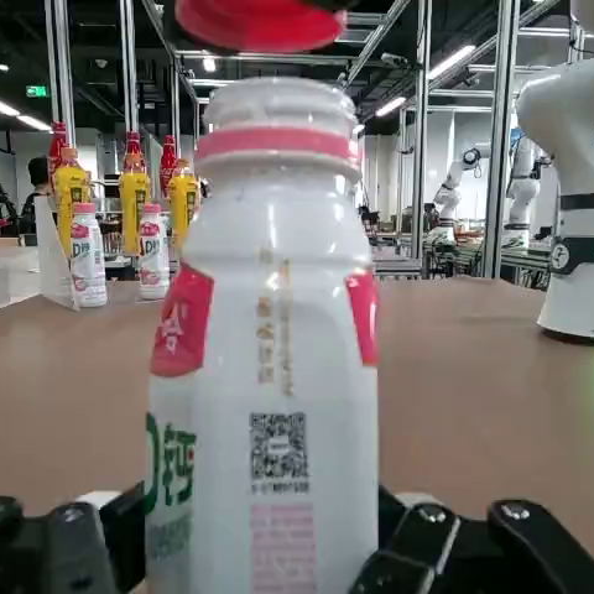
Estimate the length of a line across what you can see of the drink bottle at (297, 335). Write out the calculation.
True size ≈ 4.9 cm
Opposite edges: (155, 335), (376, 335)
Size in the image = 376 − 155 = 221 px
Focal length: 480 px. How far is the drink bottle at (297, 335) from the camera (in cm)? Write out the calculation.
Depth = focal length × true size / size in the image = 480 × 4.9 / 221 = 10.6 cm
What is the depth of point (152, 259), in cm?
100.7
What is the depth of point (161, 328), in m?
0.11
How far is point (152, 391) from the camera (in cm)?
10.6
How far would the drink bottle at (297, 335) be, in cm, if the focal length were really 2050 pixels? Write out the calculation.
Depth = focal length × true size / size in the image = 2050 × 4.9 / 221 = 45.5 cm
